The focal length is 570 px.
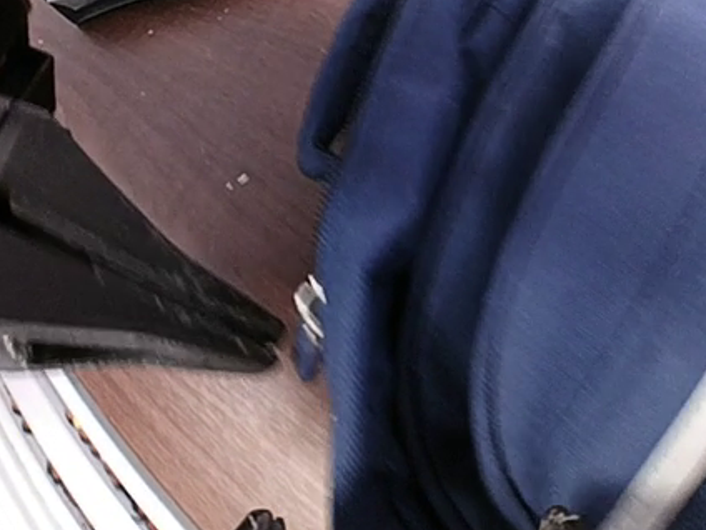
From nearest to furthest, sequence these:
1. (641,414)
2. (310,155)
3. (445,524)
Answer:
(641,414), (445,524), (310,155)

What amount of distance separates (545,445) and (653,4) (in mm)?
107

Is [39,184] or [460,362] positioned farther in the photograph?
[460,362]

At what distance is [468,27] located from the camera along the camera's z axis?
133 mm

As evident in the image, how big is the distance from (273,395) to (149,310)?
0.332ft

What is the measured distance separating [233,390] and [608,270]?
0.151 m

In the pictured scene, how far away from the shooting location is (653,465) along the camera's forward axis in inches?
3.67

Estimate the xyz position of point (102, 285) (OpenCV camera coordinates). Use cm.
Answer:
(-4.9, 0.4, 10.4)

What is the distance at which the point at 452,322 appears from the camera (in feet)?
0.409

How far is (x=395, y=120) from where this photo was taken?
11.8cm

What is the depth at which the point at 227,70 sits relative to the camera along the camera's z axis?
0.871 ft

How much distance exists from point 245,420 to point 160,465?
0.156 ft

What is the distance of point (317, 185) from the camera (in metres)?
0.223

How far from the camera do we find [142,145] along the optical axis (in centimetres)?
27.5

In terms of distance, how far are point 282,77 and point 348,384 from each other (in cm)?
17.6

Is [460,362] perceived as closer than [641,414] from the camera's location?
No

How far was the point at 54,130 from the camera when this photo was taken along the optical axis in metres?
0.105

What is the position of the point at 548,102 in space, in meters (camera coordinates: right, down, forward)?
(0.047, -0.039, 0.128)

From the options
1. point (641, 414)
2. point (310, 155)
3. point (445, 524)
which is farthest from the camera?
point (310, 155)

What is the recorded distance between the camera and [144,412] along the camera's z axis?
0.227 metres

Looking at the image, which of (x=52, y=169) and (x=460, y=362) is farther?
(x=460, y=362)

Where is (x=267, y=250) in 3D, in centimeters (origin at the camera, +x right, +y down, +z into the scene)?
(-3.4, -0.6, 22.4)

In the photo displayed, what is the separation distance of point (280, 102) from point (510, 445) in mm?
185
